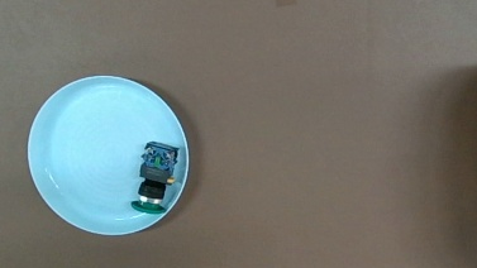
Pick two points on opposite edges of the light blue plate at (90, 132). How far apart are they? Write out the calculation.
True size ≈ 18.4 cm
Edge pixels: (108, 76), (108, 234)
Size in the image = 234 − 76 = 158 px
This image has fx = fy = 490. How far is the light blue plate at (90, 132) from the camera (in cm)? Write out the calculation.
Depth = focal length × true size ÷ size in the image = 490 × 18.4 ÷ 158 = 57.1 cm
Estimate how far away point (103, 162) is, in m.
0.578
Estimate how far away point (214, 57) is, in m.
0.561
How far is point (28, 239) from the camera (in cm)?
59.6
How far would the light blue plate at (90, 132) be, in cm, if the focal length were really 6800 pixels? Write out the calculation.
Depth = focal length × true size ÷ size in the image = 6800 × 18.4 ÷ 158 = 791.9 cm
